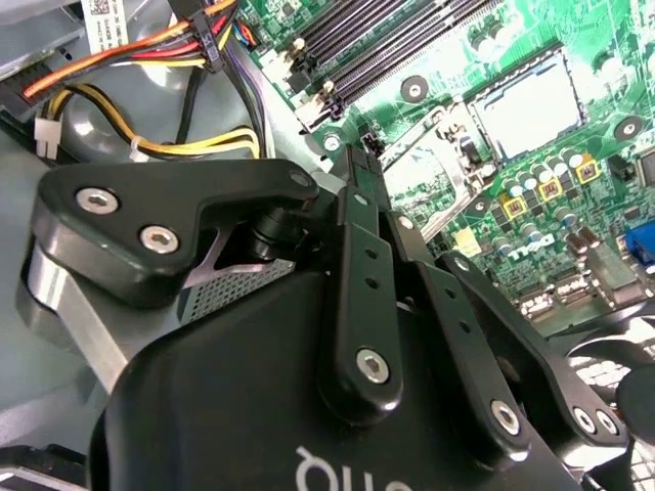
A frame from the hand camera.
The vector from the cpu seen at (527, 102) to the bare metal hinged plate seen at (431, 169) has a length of 2.0 in.
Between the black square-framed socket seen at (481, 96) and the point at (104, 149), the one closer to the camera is the black square-framed socket seen at (481, 96).
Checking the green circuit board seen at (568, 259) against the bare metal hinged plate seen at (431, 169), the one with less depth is the bare metal hinged plate.
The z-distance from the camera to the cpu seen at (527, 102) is 6.9 in.
